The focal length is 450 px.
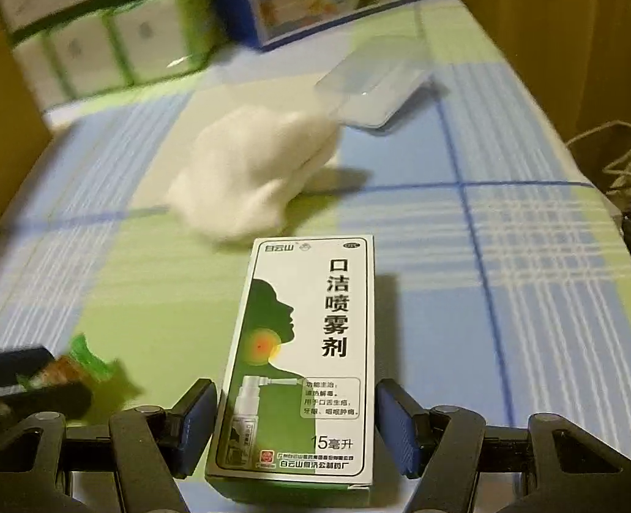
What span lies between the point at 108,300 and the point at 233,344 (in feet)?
0.443

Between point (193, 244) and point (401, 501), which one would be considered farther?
point (193, 244)

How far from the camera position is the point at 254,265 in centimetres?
17.7

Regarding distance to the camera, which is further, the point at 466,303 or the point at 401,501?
the point at 466,303

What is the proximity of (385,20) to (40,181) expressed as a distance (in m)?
0.408

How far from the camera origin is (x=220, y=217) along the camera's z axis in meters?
0.256

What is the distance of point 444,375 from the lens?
189 mm

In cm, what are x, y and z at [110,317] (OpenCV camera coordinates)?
(-11.6, 3.4, 24.1)

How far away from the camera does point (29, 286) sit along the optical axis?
0.270 meters

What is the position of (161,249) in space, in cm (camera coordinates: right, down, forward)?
(-9.4, -0.5, 27.2)

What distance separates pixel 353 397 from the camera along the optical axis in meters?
0.134

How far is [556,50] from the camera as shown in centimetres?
62.6

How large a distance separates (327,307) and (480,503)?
8.8 centimetres

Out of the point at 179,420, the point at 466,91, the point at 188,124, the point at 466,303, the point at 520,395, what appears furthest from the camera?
the point at 188,124

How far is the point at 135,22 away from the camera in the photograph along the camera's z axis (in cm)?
40.2

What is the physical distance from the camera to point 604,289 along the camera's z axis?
204mm

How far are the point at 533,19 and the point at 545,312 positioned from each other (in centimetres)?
60.4

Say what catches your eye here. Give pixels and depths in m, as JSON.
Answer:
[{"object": "green-and-white spray box", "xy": [302, 358], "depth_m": 0.146}]
